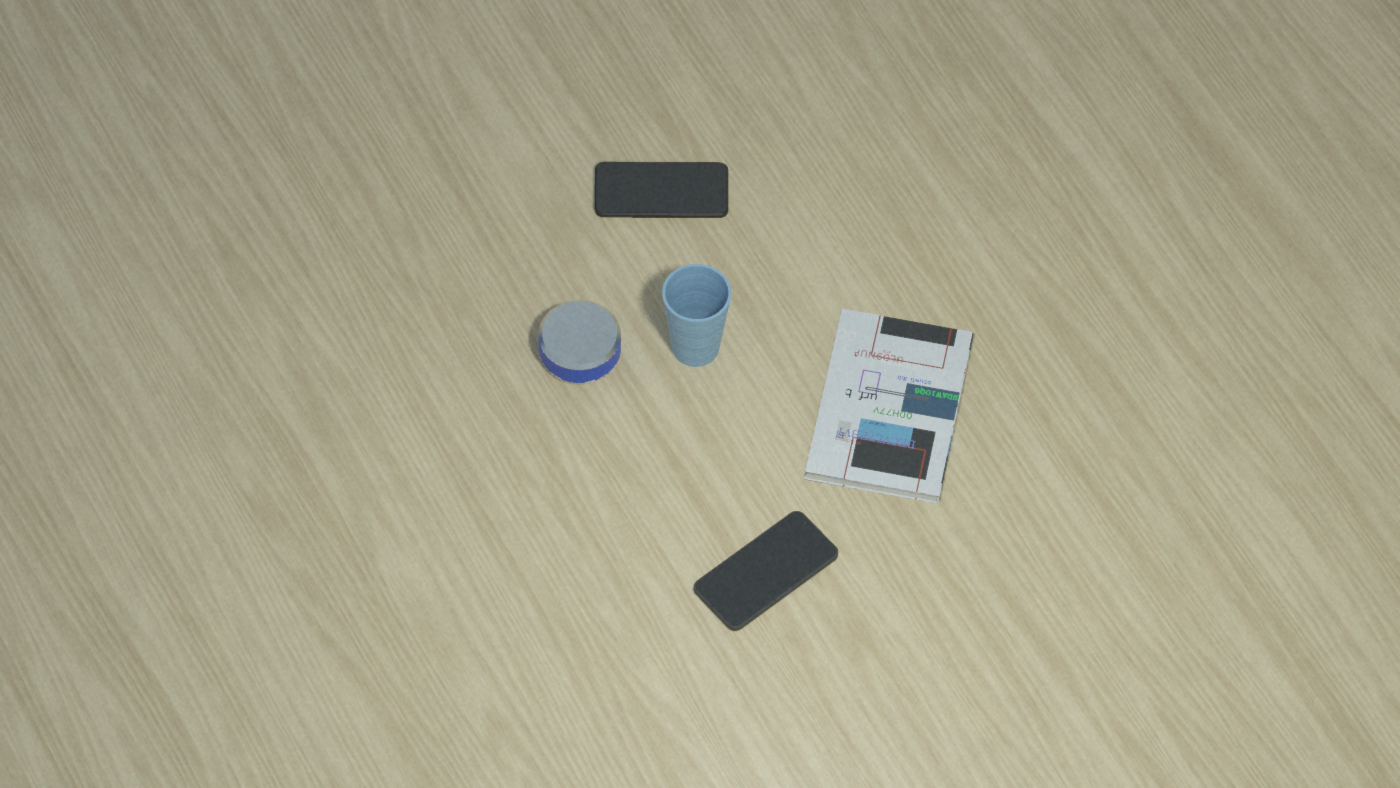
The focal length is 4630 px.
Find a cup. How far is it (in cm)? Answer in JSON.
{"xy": [696, 312], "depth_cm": 477.9}
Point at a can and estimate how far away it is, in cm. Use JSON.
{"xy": [579, 341], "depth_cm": 475.0}
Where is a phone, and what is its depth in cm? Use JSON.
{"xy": [661, 190], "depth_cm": 488.3}
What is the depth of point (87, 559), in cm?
464.6
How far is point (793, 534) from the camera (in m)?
4.66
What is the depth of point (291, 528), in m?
4.67
